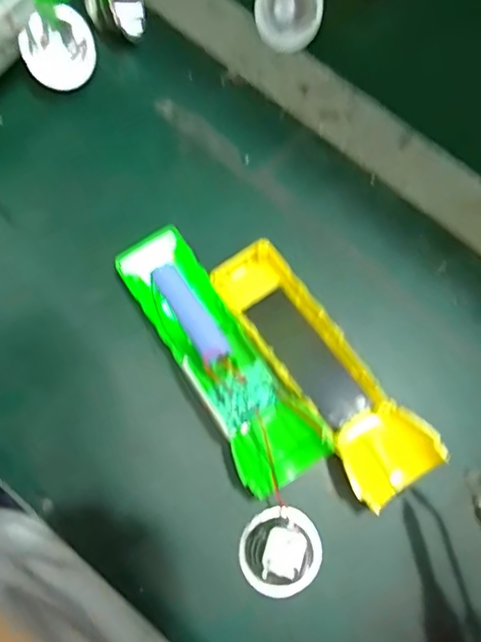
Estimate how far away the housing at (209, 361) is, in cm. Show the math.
Edges: (131, 245), (296, 479)
Physical size ≈ 16.8 cm
Size in pixels = √((296 − 131)² + (479 − 245)²) = 286 px
Focal length ≈ 540 px
Distance = focal length × physical size ÷ size in pixels = 540 × 16.8 ÷ 286 = 31.7 cm
